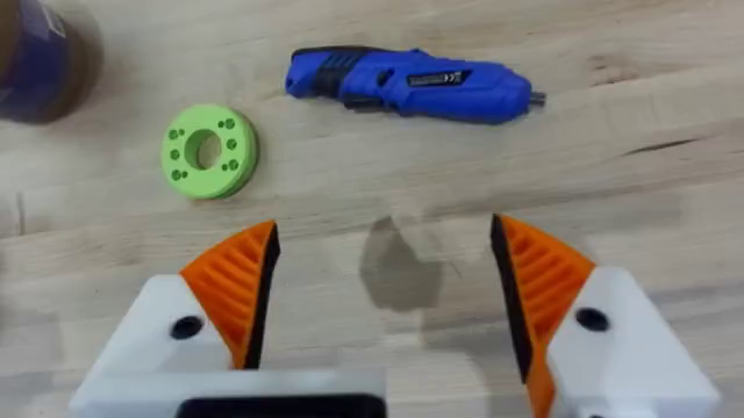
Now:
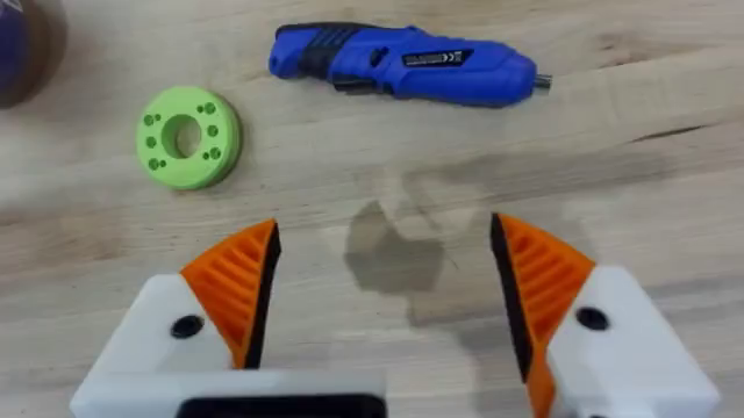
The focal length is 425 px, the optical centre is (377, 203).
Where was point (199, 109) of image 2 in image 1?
[220, 125]
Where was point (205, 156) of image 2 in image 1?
[223, 167]
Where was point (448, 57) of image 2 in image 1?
[448, 77]
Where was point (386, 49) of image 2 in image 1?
[392, 70]
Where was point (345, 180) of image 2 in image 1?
[354, 191]
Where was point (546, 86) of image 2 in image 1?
[541, 103]
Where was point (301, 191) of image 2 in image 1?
[312, 201]
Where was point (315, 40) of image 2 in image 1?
[327, 62]
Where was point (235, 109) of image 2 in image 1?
[253, 125]
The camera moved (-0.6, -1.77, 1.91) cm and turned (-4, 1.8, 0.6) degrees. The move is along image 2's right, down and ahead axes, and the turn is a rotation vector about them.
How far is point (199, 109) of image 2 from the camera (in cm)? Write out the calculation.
Same point in image 1: (220, 125)
Lens distortion: small
With the camera's turn undone = (220, 125) rotated by (4, -1.8, -0.6) degrees = (201, 94)
Parallax in y = 94 − 109 = -15 px
Pixels from centre = 94 − 203 = -109 px
Depth = (focal length × move down − pixels from centre × move ahead) / parallax = (425 × (-1.77) − (-109) × 1.91) / (-15) = (-752.25 − (-208.19)) / (-15) = -544.06 / (-15) = 36.3 cm
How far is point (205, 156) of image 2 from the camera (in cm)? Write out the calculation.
Same point in image 1: (223, 167)
Lens distortion: small
With the camera's turn undone = (223, 167) rotated by (4, -1.8, -0.6) degrees = (206, 138)
Parallax in y = 138 − 156 = -18 px
Pixels from centre = 138 − 203 = -65 px
Depth = (focal length × move down − pixels from centre × move ahead) / parallax = (425 × (-1.77) − (-65) × 1.91) / (-18) = (-752.25 − (-124.15)) / (-18) = -628.1 / (-18) = 34.9 cm
